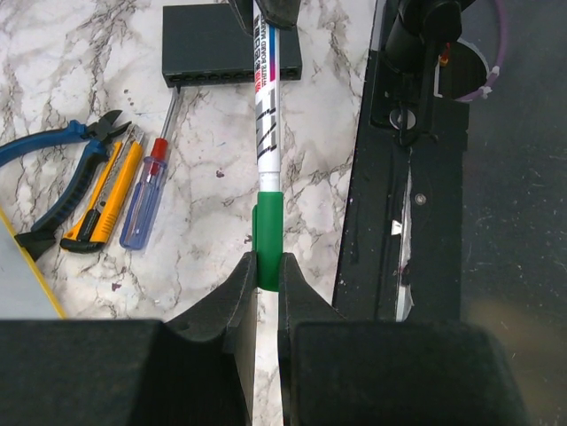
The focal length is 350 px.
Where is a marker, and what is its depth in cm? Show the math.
Position in the image: (268, 210)
Opposite edges: (267, 24), (267, 289)
Apparent size = 289 - 24 = 265 px
True size ≈ 10.5 cm
Depth = focal length × true size / apparent size = 350 × 10.5 / 265 = 13.9 cm
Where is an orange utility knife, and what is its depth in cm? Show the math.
Position in the image: (89, 235)
Opposite edges: (78, 252), (143, 137)
Apparent size = √((143 - 78)² + (252 - 137)²) = 132 px
True size ≈ 13.5 cm
Depth = focal length × true size / apparent size = 350 × 13.5 / 132 = 35.8 cm
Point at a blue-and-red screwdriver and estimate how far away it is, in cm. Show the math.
Position in the image: (143, 209)
Opposite edges: (144, 165), (165, 172)
Apparent size = √((165 - 144)² + (172 - 165)²) = 22 px
True size ≈ 2.2 cm
Depth = focal length × true size / apparent size = 350 × 2.2 / 22 = 35.0 cm
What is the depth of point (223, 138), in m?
0.388
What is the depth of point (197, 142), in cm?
38.6
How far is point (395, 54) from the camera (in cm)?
39.2
